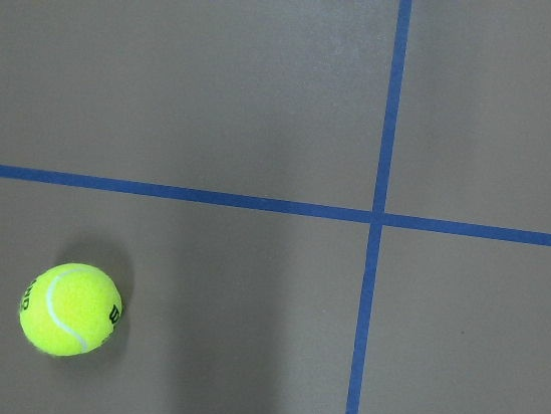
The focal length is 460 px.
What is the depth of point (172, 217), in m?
0.385
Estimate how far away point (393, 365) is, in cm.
38.2
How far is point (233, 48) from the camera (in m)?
0.385
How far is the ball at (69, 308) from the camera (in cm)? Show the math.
Actual span ≈ 6.5 cm
Edges: (50, 269), (90, 350)
Span in the image = √((90 - 50)² + (350 - 269)²) = 90 px
Depth = focal length · actual span / span in the image = 460 · 6.5 / 90 = 33.2 cm
